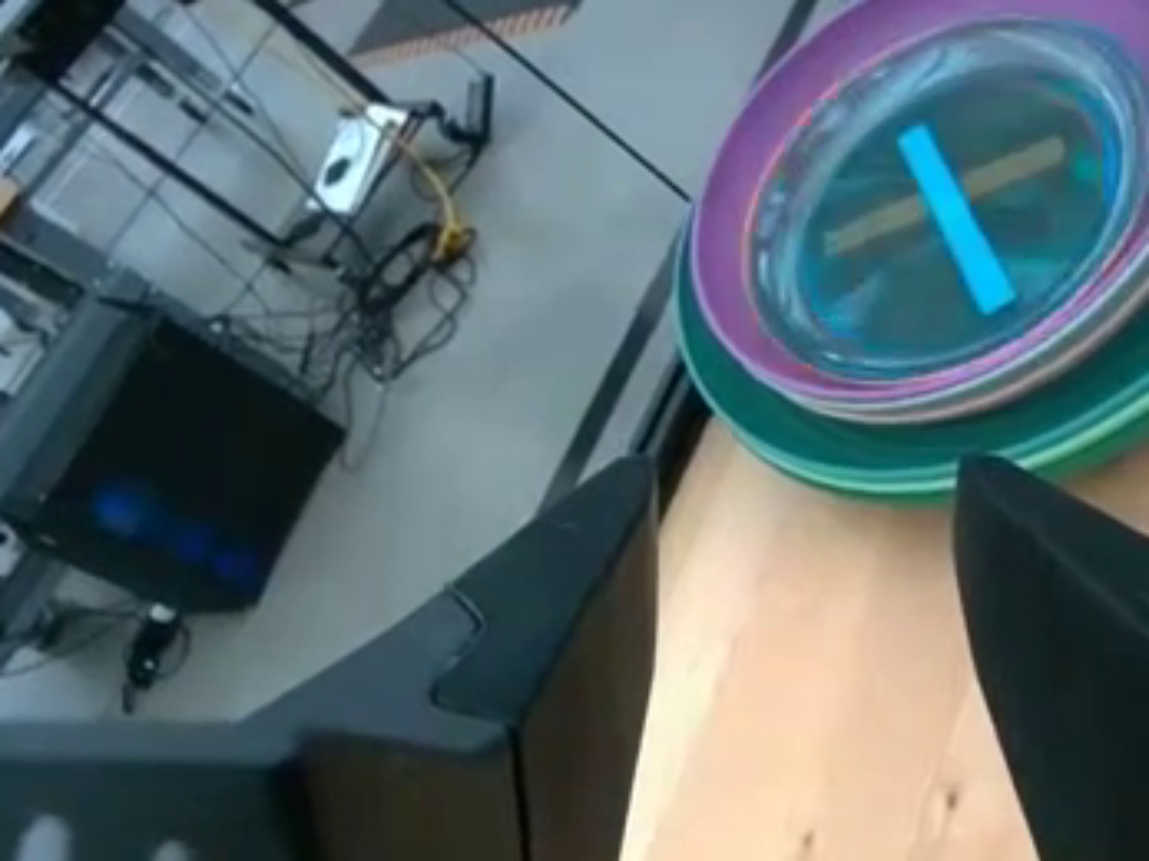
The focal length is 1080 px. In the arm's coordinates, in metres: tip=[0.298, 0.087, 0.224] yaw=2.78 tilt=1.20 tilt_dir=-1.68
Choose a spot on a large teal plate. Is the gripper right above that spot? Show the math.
Large teal plate: pixel (1061, 428)
Where the gripper would land: below the picture
Error right in the picture ≈ -0.010 m
Error up in the picture ≈ 0.144 m
Picture right, in the arm's axes = (cos(yaw), sin(yaw)) = (cos(2.78), sin(2.78)) = (-0.935, 0.354)
Picture up, in the arm's axes = (-sin(yaw), cos(yaw)) = (-0.354, -0.935)
Move = error right × picture right + error up × picture up = -0.010 × (-0.935, 0.354) + 0.144 × (-0.354, -0.935) = (-0.042, -0.138) m
New position = tip + move = (0.298, 0.087) + (-0.042, -0.138) = (0.256, -0.051) m
Distance to move = √((-0.042)² + (-0.138)²) = 0.144 m
Lined up (within 0.02 m)? 0.144 ≥ 0.02, so no
